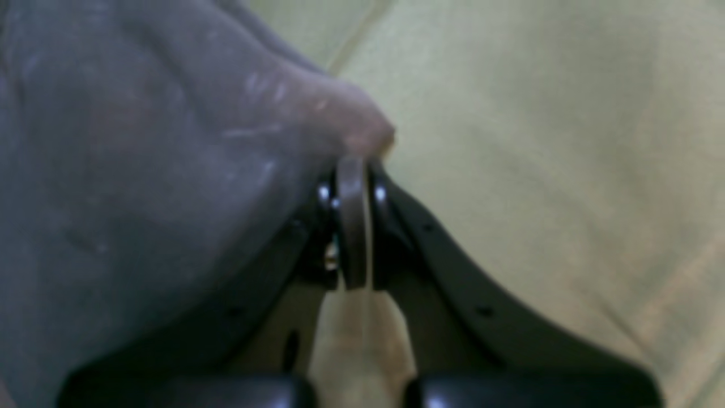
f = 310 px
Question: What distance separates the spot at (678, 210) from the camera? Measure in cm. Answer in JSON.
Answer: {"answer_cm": 13.7}

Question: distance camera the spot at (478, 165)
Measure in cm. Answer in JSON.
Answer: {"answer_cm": 14.6}

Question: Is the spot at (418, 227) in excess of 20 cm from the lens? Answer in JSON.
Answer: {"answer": false}

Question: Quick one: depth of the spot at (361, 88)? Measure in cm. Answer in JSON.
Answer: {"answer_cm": 15.1}

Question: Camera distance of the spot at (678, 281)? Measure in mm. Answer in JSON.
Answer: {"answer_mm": 137}

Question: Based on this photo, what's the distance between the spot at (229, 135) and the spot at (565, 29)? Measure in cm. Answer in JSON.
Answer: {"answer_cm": 16.1}

